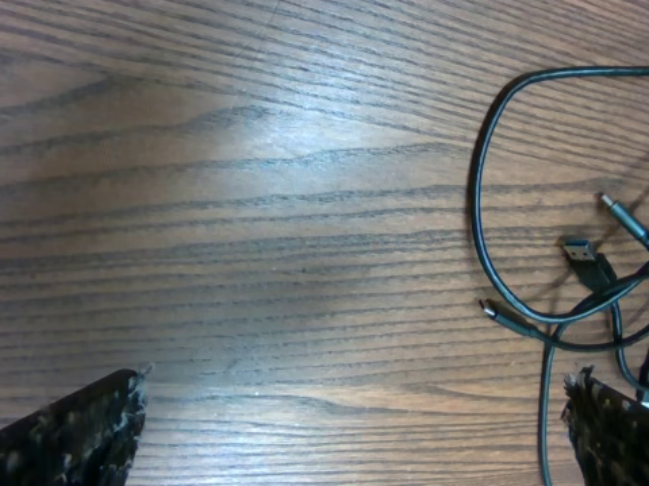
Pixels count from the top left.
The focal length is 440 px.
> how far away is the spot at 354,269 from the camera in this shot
19.7 cm
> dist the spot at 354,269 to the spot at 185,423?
9.9 cm
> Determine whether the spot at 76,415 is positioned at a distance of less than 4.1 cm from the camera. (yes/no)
no
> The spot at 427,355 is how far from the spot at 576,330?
9.3 cm
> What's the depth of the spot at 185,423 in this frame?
19.6 cm
